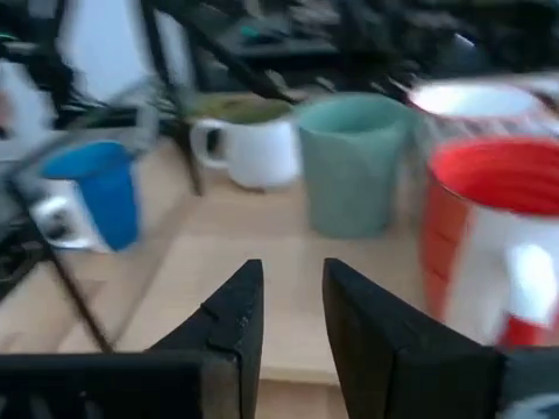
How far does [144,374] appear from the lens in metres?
0.03

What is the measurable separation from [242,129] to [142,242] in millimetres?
174

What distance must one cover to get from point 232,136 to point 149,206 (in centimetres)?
14.2

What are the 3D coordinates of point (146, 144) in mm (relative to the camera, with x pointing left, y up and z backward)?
(233, 113, -649)

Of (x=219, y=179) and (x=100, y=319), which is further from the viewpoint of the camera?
(x=219, y=179)

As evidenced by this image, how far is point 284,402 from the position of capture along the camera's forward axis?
0.26 meters

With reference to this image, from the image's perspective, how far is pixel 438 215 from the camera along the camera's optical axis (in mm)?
185

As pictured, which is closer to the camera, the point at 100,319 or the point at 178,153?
the point at 100,319

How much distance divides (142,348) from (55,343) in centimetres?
11.9

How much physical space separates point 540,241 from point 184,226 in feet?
0.93

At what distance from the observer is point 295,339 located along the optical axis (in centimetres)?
24.3

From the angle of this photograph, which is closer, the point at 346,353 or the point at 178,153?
the point at 346,353

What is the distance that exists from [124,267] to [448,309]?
1.016 feet

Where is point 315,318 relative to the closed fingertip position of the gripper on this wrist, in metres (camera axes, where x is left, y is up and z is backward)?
(-0.019, -0.055, -0.147)

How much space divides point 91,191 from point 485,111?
13.27 inches

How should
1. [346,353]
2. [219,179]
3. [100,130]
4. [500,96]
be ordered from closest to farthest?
[346,353], [500,96], [219,179], [100,130]

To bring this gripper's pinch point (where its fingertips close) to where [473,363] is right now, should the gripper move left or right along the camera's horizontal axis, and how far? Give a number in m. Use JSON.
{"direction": "right", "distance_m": 0.018}

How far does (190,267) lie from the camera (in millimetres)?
310

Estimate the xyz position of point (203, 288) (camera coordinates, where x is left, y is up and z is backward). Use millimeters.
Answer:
(59, -60, -288)

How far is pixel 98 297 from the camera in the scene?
35.0 cm

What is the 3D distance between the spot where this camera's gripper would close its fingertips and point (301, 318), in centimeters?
15.8

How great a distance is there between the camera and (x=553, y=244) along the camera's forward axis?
0.16m

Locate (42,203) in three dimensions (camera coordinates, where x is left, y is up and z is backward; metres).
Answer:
(0.227, 0.006, -0.349)

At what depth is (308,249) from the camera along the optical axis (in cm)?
31.8

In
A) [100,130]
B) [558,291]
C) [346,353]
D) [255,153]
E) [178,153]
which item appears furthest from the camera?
[100,130]

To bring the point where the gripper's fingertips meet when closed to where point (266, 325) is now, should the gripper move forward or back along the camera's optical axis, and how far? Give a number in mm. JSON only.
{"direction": "forward", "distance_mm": 145}

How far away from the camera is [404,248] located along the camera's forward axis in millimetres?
310
